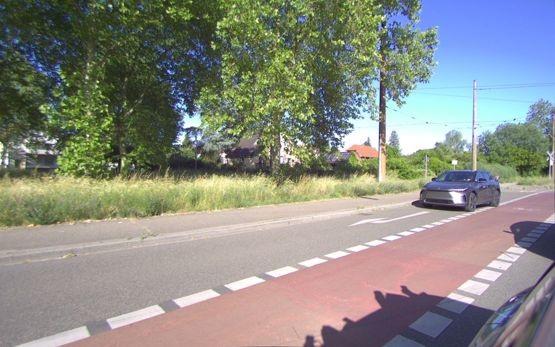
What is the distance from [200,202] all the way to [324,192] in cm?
619

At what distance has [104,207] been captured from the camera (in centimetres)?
800

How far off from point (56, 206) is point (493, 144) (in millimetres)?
61683

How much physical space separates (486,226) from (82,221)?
415 inches

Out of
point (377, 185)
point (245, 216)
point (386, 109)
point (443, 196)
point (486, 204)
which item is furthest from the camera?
point (386, 109)

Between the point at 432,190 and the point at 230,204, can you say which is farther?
the point at 432,190

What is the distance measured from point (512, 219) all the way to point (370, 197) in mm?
6034

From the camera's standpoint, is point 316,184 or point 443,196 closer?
point 443,196

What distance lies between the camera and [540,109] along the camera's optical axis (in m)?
61.2

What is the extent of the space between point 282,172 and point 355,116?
538 centimetres

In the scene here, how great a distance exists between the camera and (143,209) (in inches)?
329

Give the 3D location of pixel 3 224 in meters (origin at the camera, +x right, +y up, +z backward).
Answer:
(-6.15, -1.19, -6.53)

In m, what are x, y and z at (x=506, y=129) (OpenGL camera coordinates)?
(42.37, 7.10, -52.25)

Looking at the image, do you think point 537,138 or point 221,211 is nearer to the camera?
point 221,211

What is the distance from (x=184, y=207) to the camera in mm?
9057

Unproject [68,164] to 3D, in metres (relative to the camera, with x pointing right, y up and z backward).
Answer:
(-8.26, 0.21, -11.58)

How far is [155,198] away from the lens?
26.5 ft

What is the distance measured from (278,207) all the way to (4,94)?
3142cm

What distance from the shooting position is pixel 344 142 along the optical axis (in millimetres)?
17105

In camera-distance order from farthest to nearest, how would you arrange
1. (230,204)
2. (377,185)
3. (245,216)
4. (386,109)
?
(386,109) > (377,185) > (230,204) > (245,216)

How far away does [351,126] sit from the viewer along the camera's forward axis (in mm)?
17668

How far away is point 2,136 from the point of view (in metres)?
43.9

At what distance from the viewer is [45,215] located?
691 cm
